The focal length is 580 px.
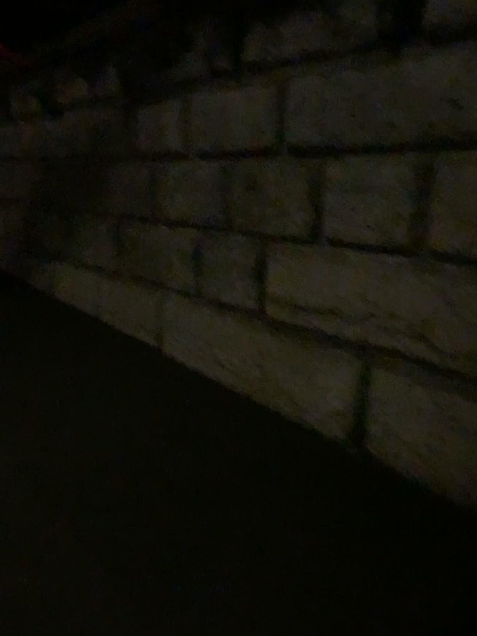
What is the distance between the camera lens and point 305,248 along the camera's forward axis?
303 centimetres

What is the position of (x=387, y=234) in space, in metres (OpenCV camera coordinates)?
(0.67, -0.38, 2.63)

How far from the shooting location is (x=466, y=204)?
240cm

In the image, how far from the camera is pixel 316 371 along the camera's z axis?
3.05m

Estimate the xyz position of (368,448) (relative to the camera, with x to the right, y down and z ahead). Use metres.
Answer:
(0.62, 0.63, 2.80)

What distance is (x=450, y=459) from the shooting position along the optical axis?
247cm

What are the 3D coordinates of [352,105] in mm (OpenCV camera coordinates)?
(523, -978, 2677)

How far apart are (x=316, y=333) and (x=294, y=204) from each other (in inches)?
26.9

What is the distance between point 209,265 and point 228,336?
19.2 inches

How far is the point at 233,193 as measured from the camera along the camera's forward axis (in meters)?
3.45

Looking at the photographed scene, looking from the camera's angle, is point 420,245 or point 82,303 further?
point 82,303

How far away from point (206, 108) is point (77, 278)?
205 centimetres

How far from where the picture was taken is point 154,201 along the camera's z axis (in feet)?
13.3

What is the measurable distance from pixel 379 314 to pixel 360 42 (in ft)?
4.08

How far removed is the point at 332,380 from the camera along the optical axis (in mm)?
2980

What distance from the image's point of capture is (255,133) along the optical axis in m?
3.21

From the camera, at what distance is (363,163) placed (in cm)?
266

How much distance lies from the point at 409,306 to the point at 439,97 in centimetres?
88

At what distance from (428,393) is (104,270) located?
112 inches
